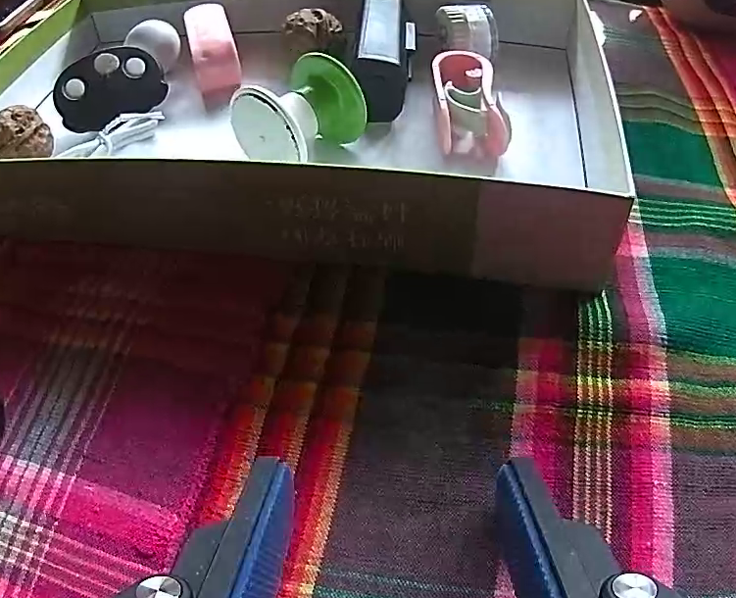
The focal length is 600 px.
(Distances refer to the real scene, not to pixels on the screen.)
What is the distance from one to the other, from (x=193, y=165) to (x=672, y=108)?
7.51 inches

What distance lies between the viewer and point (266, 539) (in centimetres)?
9.4

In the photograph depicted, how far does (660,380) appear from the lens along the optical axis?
13.8 centimetres

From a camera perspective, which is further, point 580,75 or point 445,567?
point 580,75

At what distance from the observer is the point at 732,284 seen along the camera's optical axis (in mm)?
158

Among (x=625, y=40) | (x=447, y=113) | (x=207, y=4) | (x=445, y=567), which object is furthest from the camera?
(x=625, y=40)

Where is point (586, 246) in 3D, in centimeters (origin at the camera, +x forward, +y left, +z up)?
(14.4, -5.5, 1.3)

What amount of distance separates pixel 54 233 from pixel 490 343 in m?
0.141

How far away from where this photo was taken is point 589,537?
8.8cm

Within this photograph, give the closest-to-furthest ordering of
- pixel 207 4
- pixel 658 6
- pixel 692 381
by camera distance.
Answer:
pixel 692 381 < pixel 207 4 < pixel 658 6

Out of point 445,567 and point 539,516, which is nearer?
point 539,516

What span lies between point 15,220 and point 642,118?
0.767 ft

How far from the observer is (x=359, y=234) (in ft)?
0.511

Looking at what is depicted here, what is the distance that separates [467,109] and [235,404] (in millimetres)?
120

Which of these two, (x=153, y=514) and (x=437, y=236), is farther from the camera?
(x=437, y=236)

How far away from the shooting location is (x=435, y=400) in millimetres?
140

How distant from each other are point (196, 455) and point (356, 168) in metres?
0.077

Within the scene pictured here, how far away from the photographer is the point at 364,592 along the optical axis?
0.112 m

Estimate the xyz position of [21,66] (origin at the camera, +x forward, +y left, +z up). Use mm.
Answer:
(225, 156, 106)

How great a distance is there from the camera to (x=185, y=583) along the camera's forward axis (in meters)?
0.077

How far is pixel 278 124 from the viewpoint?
0.172 m

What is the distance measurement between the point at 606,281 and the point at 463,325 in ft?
0.136

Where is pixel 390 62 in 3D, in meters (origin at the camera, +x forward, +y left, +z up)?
(0.192, -0.007, 0.080)
